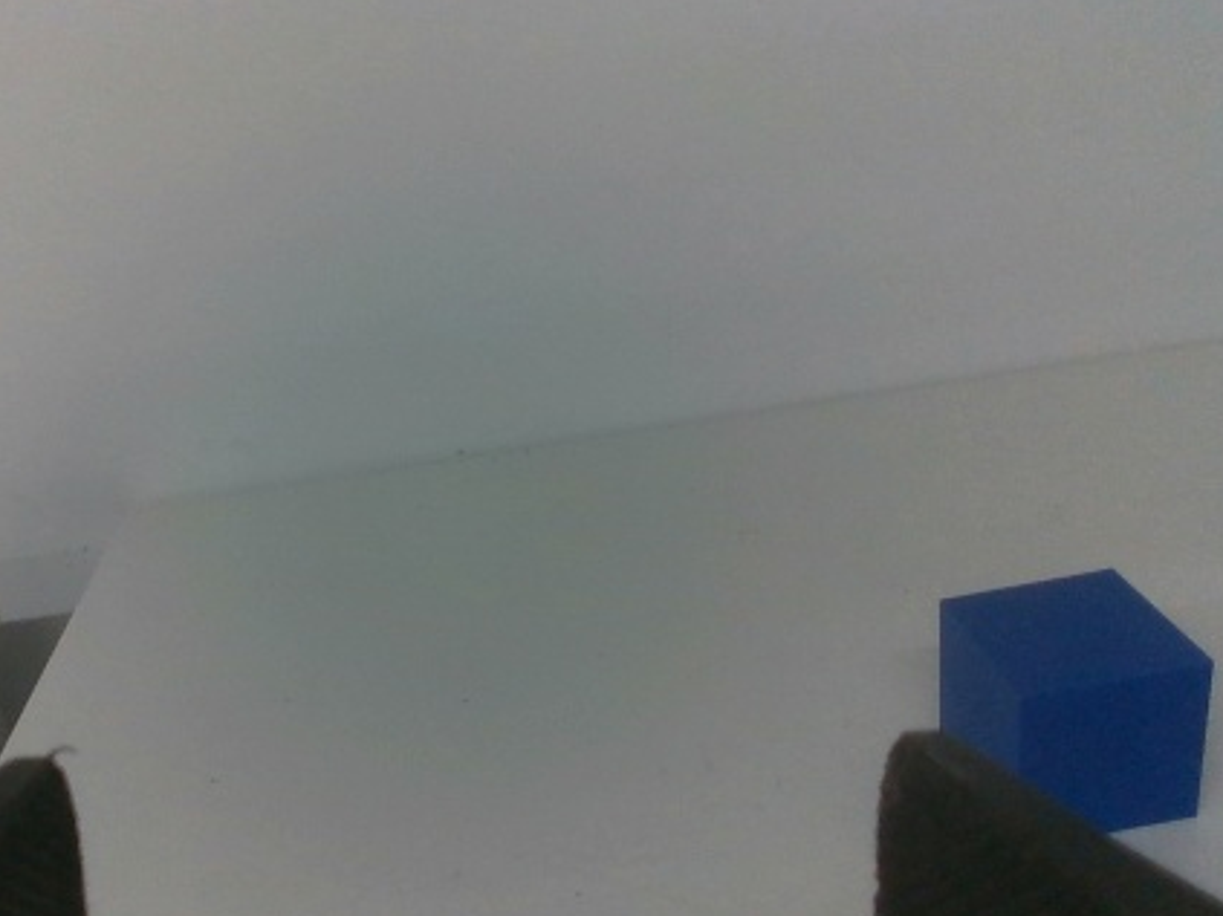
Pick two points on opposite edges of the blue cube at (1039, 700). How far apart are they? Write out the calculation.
Physical size: about 6.9 cm
Opposite edges: (941, 700), (1209, 700)
Size in the image = 1209 - 941 = 268 px
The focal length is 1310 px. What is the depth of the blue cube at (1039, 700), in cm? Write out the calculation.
Depth = focal length * physical size / size in the image = 1310 * 6.9 / 268 = 33.7 cm
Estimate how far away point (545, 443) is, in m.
0.641
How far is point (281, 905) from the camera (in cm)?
38.7
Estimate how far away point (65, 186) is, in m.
0.586
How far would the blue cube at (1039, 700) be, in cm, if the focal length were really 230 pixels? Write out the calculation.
Depth = focal length * physical size / size in the image = 230 * 6.9 / 268 = 5.9 cm
